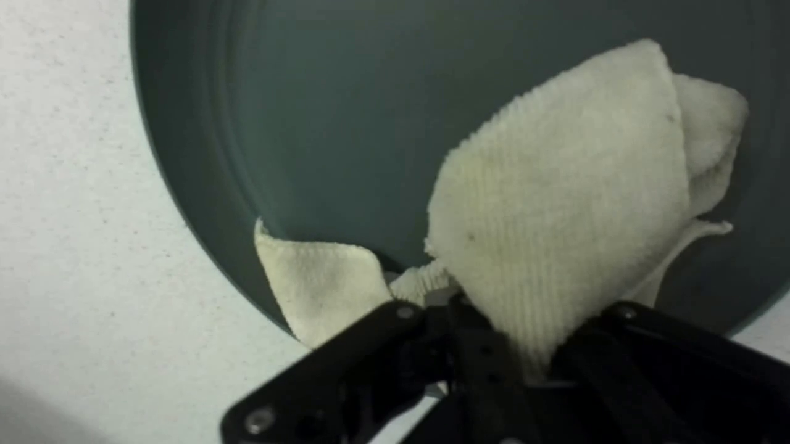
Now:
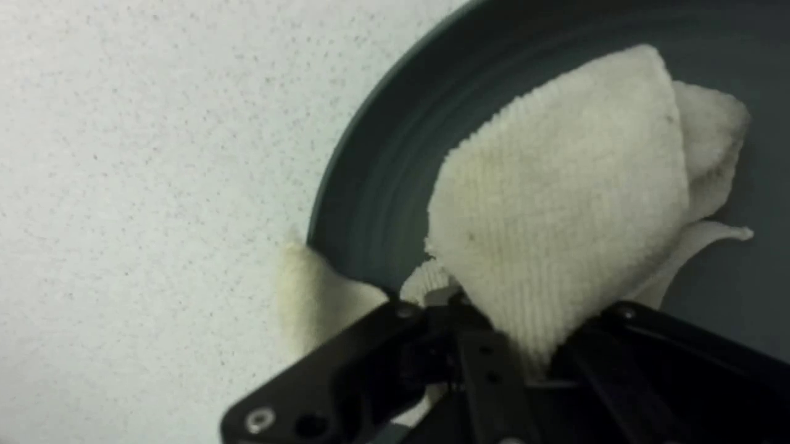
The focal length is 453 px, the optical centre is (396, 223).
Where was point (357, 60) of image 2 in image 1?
out of view
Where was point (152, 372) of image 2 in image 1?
[40, 236]
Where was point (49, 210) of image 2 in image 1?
out of view
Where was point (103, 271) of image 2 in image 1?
out of view
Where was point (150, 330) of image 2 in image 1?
[31, 190]
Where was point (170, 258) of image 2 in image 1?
[37, 106]
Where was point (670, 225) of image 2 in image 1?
moved
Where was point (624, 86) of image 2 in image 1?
moved
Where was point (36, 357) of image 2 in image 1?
out of view
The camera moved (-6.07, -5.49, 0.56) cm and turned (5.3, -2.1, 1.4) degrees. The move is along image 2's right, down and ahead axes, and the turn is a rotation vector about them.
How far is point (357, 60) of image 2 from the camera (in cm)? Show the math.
Same point in image 1: out of view, so can't triangulate
Estimated depth ≈ 18.2 cm
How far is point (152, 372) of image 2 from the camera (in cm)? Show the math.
Same point in image 1: (40, 236)
Lens distortion: small
With the camera's turn undone = (40, 236) rotated by (-5.3, 2.1, -1.4) degrees = (64, 286)
Parallax in x = 64 - 152 = -88 px
Pixels from centre = 64 - 396 = -332 px
Depth = (focal length · move right - pixels from centre · move ahead) / parallax = (453 · (-6.07) - (-332) · 0.56) / (-88) = (-2749.71 - (-185.92)) / (-88) = -2563.79 / (-88) = 29.1 cm
